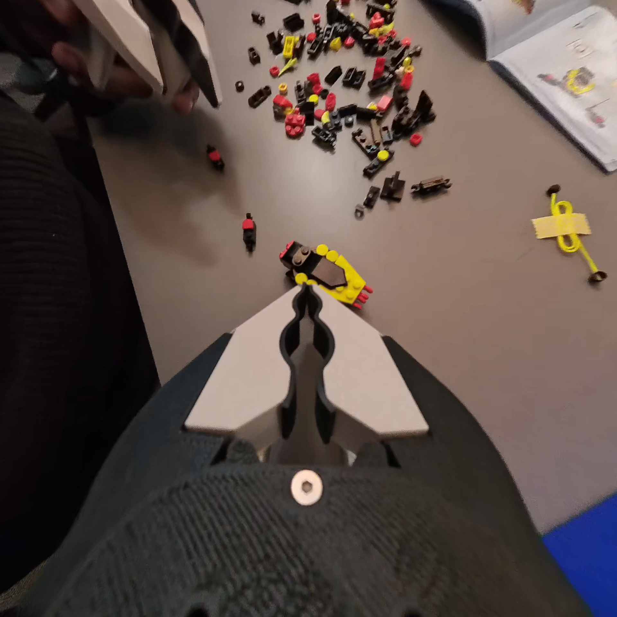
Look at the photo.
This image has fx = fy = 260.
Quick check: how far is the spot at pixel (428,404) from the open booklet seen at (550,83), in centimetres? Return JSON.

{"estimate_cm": 29.3}

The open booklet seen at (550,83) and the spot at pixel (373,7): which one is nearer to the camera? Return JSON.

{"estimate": "open booklet seen at (550,83)"}

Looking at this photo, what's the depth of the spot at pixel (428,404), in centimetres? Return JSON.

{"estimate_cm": 7.0}

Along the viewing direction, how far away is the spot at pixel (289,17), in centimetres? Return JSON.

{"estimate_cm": 24.9}

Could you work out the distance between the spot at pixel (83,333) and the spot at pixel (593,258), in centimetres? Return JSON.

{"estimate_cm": 34.0}

